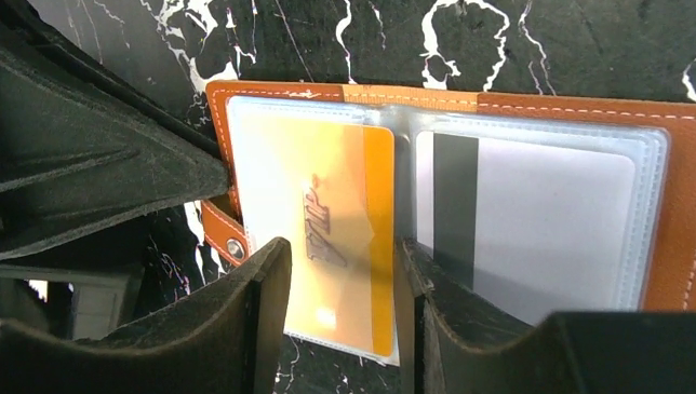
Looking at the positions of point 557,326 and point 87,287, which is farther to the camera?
point 87,287

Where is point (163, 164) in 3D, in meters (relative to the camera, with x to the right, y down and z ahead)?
(-0.064, -0.011, 0.164)

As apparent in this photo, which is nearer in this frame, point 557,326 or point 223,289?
point 557,326

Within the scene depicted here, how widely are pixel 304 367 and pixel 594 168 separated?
16.0 centimetres

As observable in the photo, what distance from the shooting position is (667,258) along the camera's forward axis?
0.362ft

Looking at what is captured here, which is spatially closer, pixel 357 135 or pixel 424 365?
pixel 424 365

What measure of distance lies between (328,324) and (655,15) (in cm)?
13.7

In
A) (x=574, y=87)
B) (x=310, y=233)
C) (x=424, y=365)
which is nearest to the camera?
(x=424, y=365)

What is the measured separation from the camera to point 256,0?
15.7 centimetres

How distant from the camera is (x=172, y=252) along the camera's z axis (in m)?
0.250

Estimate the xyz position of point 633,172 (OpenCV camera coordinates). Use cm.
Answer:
(6.6, -0.6, 10.6)

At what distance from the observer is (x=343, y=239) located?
0.158m

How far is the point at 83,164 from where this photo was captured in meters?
0.150

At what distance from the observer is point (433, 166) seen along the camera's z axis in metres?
0.132

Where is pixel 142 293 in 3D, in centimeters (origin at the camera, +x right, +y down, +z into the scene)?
(-12.4, 5.8, 28.7)

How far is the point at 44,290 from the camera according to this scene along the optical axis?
0.286 m

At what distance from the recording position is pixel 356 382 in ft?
0.659

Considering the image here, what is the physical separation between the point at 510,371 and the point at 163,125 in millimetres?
158

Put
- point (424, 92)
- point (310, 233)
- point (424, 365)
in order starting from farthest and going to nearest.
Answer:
point (310, 233) → point (424, 92) → point (424, 365)

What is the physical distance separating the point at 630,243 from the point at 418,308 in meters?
0.060

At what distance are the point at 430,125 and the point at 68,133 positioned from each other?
4.39 inches

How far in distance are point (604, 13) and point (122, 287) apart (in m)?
0.221

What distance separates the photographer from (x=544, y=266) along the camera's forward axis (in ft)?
0.406
